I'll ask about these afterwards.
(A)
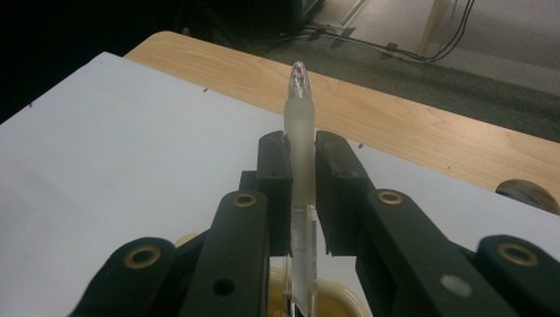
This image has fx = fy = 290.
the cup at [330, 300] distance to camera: 11.5 cm
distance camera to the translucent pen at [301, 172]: 9.5 cm
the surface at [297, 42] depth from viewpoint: 153.9 cm
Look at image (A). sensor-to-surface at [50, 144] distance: 32.9 cm
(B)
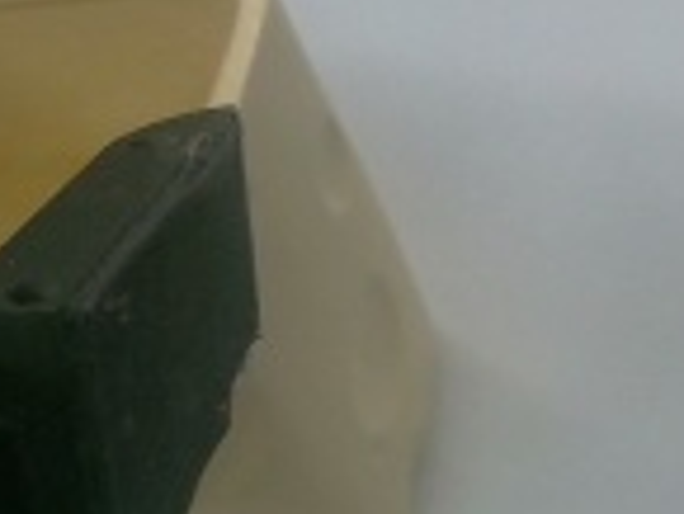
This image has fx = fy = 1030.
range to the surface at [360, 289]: 18.1 cm
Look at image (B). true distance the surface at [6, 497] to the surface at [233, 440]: 6.2 cm
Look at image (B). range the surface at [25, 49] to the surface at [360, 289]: 7.1 cm
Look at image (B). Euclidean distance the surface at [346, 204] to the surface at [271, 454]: 4.5 cm
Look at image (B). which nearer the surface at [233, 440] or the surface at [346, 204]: the surface at [233, 440]
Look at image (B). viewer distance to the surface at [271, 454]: 15.4 cm
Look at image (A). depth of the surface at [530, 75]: 125.3 cm
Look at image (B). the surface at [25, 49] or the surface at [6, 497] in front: the surface at [6, 497]
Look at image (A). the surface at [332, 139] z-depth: 9.9 cm
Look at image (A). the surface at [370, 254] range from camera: 7.3 cm
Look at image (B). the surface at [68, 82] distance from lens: 19.2 cm
